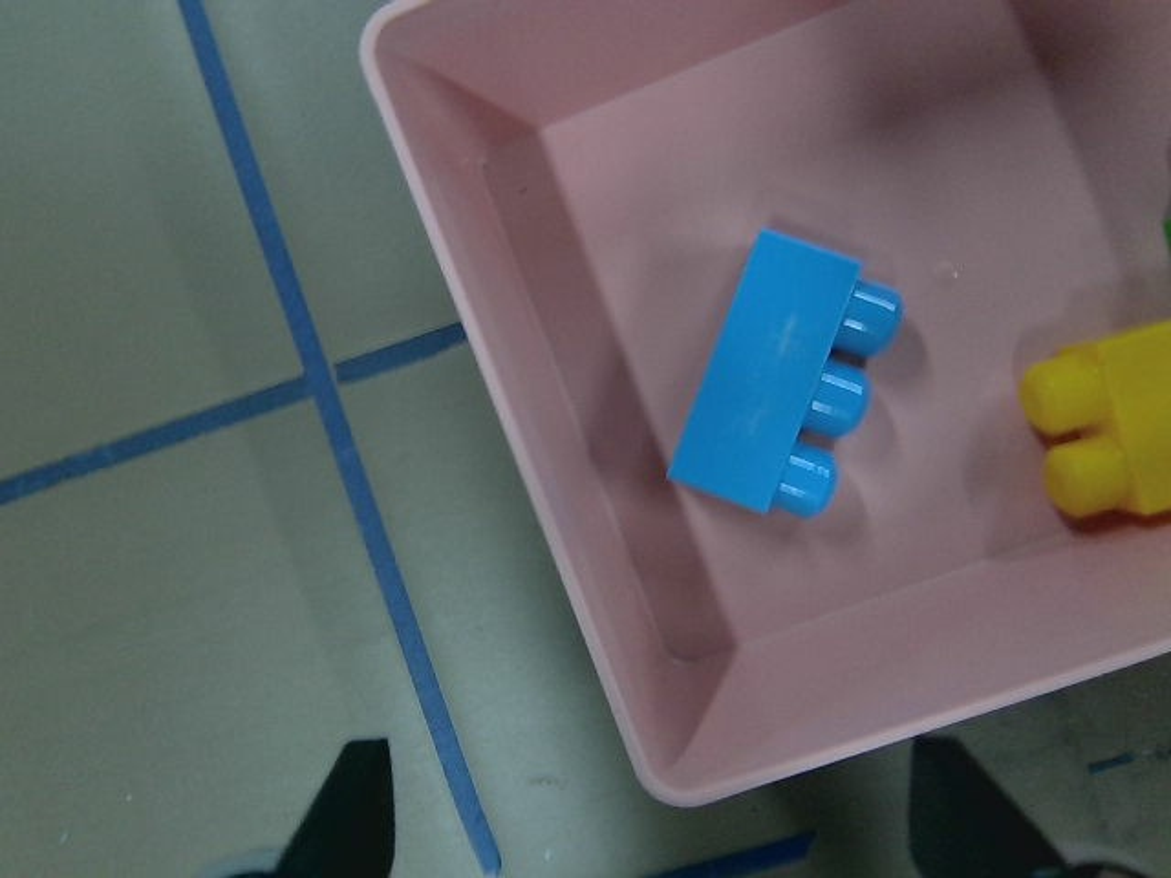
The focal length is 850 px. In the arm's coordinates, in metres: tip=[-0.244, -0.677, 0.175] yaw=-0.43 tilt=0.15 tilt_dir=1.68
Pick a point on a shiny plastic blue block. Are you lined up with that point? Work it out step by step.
Shiny plastic blue block: at (774, 388)
Spot straight below the gripper: (661, 594)
Error right in the image ≈ 0.042 m
Error up in the image ≈ 0.078 m
Image right, in the arm's axes = (cos(yaw), sin(yaw)) = (cos(-0.43), sin(-0.43)) = (0.909, -0.417)
Image up, in the arm's axes = (-sin(yaw), cos(yaw)) = (0.417, 0.909)
Move = error right × image right + error up × image up = 0.042 × (0.909, -0.417) + 0.078 × (0.417, 0.909) = (0.071, 0.053) m
Target = tip + move = (-0.244, -0.677) + (0.071, 0.053) = (-0.173, -0.624) m
Length of the move = √(0.071² + 0.053²) = 0.089 m
Lined up (within 0.02 m)? 0.089 ≥ 0.02, so no
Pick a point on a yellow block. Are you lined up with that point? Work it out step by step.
Yellow block: at (1100, 397)
Spot straight below the gripper: (661, 594)
Error right in the image ≈ 0.153 m
Error up in the image ≈ 0.072 m
Image right, in the arm's axes = (cos(yaw), sin(yaw)) = (cos(-0.43), sin(-0.43)) = (0.909, -0.417)
Image up, in the arm's axes = (-sin(yaw), cos(yaw)) = (0.417, 0.909)
Move = error right × image right + error up × image up = 0.153 × (0.909, -0.417) + 0.072 × (0.417, 0.909) = (0.169, 0.002) m
Target = tip + move = (-0.244, -0.677) + (0.169, 0.002) = (-0.075, -0.675) m
Length of the move = √(0.169² + 0.002²) = 0.169 m
Lined up (within 0.02 m)? 0.169 ≥ 0.02, so no
